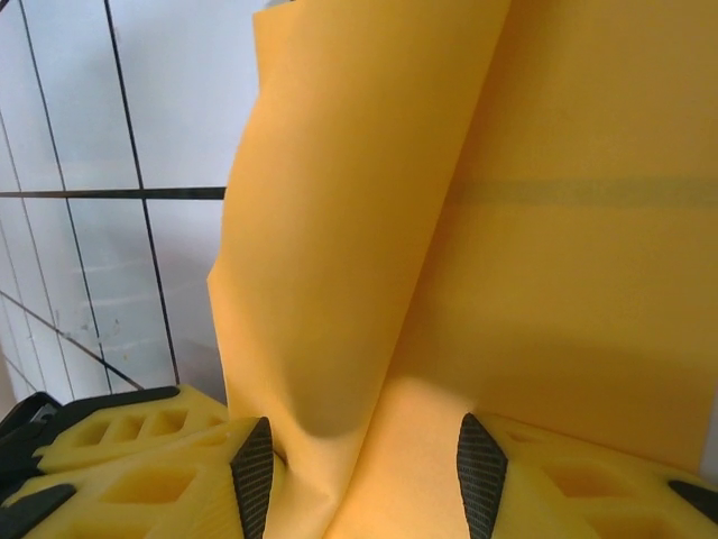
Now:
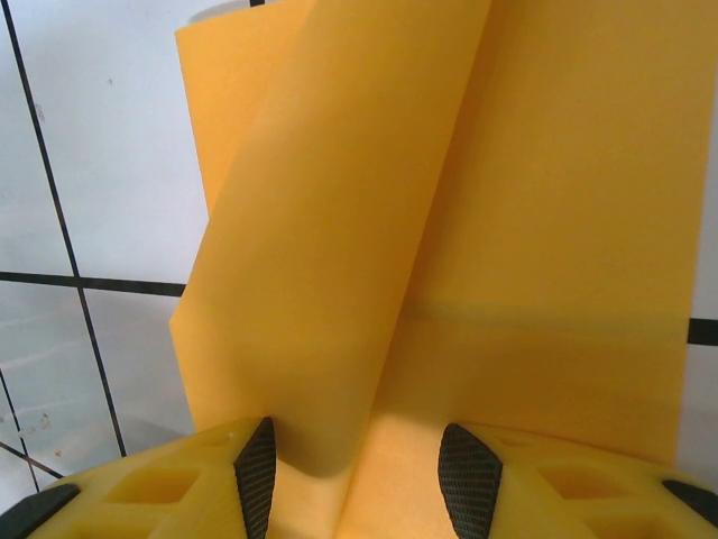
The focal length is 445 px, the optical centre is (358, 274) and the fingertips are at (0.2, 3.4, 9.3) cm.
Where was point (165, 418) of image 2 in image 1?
[212, 341]
